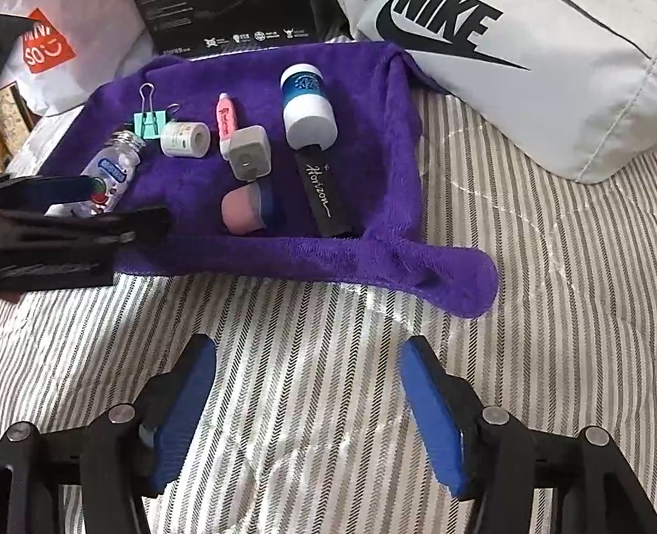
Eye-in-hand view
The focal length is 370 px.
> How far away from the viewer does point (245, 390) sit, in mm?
Point (245, 390) sits about 190 mm away.
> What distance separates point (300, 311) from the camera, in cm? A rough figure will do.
About 21 cm from the camera.
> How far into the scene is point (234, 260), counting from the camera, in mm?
I'd say 197 mm.
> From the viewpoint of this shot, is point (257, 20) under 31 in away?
yes
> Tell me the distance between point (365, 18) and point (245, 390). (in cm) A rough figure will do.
approx 32 cm
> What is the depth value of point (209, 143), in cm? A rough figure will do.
Looks like 28 cm.
